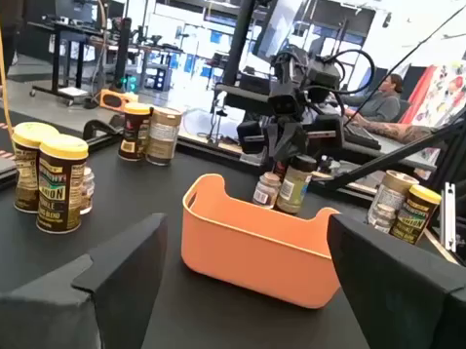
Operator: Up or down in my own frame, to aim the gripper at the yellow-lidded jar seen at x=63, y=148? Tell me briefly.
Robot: Shift down.
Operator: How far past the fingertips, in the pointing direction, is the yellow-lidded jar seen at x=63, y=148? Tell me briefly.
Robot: Estimated 0.235 metres.
